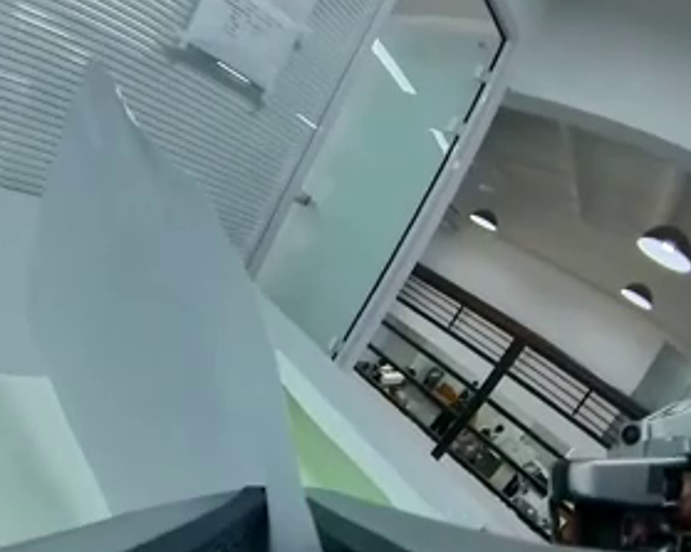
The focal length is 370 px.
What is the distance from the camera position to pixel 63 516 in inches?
7.28

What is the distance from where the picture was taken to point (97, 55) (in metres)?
0.71

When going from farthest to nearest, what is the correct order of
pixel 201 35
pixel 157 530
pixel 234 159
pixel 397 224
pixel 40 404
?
1. pixel 397 224
2. pixel 234 159
3. pixel 201 35
4. pixel 40 404
5. pixel 157 530

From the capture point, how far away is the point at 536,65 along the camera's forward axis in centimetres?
201.5

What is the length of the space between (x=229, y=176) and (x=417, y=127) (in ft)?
3.97

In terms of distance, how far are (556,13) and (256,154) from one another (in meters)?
2.17

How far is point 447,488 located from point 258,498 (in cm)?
52.0

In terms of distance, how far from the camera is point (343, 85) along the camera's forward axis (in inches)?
50.80

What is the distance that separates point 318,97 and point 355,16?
0.32 meters

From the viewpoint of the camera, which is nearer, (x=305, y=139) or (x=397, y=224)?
(x=305, y=139)

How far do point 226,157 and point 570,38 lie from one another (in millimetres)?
2152

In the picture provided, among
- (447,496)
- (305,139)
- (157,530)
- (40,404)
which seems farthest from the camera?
(305,139)

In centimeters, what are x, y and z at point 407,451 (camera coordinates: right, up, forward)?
(10.4, -27.3, 55.4)

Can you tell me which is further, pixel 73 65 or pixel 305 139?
pixel 305 139

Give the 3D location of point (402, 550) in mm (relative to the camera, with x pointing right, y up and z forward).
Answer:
(15, -60, 71)

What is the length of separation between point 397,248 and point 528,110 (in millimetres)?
1207

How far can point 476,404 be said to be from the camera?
6.222 ft

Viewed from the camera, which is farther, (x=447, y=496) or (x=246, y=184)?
(x=246, y=184)

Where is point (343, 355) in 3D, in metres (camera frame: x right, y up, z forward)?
(-0.008, -0.461, 2.152)

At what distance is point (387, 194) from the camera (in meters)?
2.06

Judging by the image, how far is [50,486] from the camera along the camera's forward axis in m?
0.20

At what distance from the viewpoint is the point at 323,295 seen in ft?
7.29

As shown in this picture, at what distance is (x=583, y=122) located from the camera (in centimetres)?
194.2
